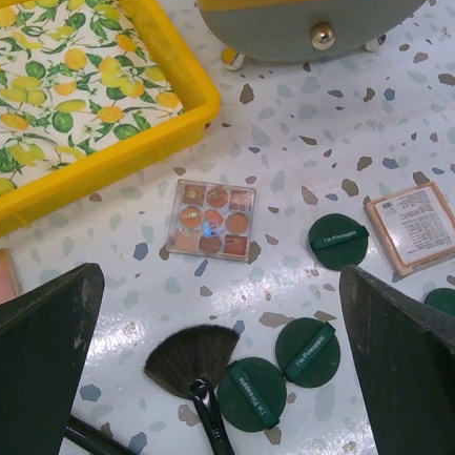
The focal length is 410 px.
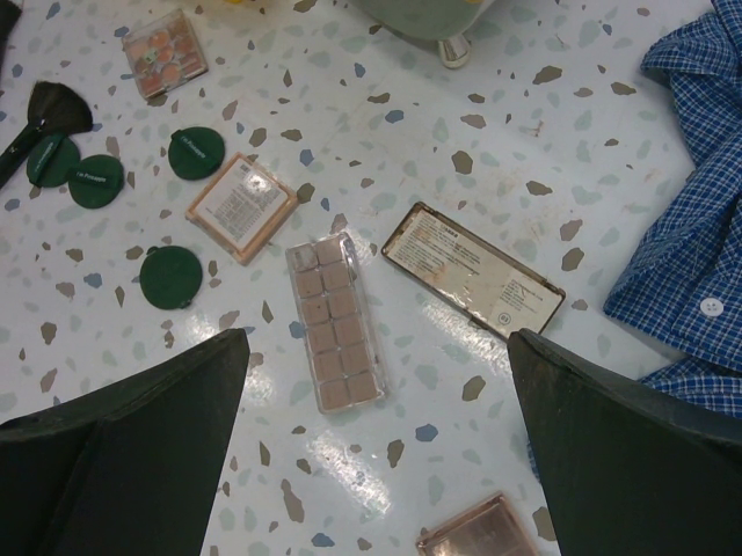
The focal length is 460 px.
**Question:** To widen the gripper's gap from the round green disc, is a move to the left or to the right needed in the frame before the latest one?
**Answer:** left

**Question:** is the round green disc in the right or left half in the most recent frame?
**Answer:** left

